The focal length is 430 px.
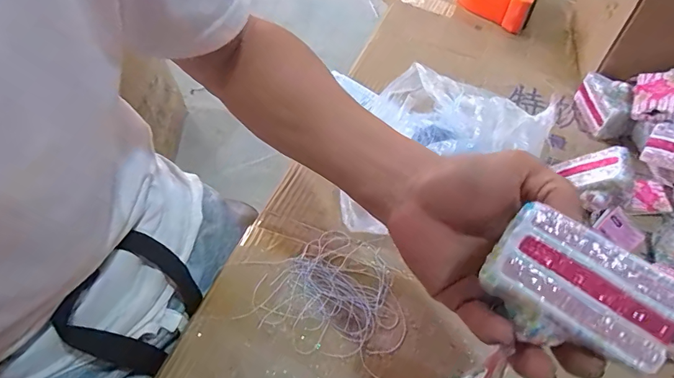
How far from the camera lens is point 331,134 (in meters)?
0.33

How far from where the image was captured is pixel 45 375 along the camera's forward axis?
1.109 feet

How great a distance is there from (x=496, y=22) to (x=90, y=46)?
0.69 m

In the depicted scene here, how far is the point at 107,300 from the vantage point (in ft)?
1.15

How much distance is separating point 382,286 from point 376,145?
190mm

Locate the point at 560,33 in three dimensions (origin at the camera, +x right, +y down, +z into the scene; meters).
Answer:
(0.386, -0.269, 0.734)

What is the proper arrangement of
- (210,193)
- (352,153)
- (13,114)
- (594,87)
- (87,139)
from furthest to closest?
(594,87)
(210,193)
(352,153)
(87,139)
(13,114)

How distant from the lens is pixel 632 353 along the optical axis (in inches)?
8.03

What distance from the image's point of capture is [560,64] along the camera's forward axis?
2.300 feet

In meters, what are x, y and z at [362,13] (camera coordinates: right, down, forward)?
(0.129, -0.875, 2.130)

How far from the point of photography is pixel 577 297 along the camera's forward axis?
0.21 m

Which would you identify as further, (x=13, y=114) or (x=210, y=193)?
(x=210, y=193)

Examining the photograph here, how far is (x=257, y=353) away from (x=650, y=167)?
52.7 centimetres

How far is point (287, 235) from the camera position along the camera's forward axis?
18.68 inches

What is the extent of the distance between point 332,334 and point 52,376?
235mm

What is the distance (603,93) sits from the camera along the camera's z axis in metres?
0.57

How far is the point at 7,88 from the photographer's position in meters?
0.20

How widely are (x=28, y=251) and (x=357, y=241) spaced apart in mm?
305

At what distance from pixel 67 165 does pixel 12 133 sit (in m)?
0.04

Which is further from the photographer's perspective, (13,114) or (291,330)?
(291,330)

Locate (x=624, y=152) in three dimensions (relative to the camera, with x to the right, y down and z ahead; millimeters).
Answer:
(325, -42, 479)

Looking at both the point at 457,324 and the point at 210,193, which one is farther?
the point at 210,193

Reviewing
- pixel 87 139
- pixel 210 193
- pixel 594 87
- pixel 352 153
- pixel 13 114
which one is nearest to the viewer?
pixel 13 114
